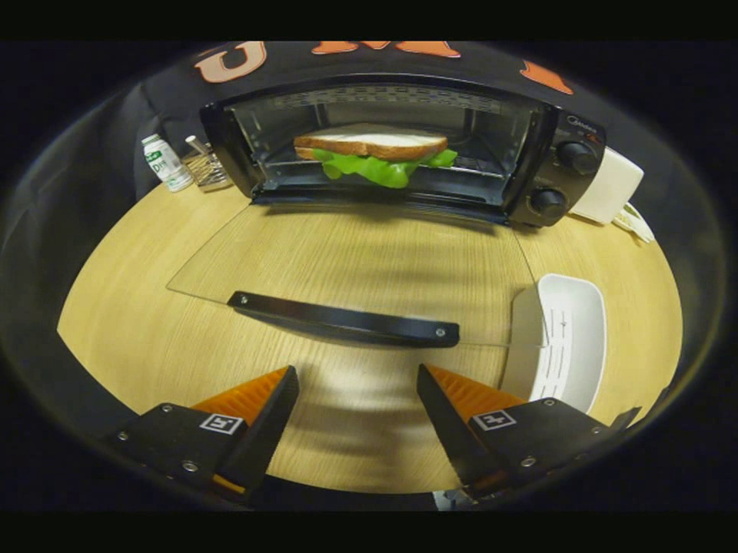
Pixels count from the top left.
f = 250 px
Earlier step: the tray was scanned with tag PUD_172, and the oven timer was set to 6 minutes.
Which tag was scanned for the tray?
PUD_172
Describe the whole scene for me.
A black toaster oven stands on a light wooden table with its glass door open and a sandwich with lettuce inside. A white container sits to the right, and a small white bottle stands to the left of the oven. Two gripper jaws with orange parts reach in from the bottom, and a dark cloth with orange letters hangs behind.
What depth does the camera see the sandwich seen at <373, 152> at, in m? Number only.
0.183
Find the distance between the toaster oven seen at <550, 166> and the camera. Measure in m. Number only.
0.145
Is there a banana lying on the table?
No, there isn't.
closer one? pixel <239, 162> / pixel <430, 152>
pixel <430, 152>
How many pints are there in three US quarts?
6 pints
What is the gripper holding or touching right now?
The gripper's jaws are open and not holding anything.
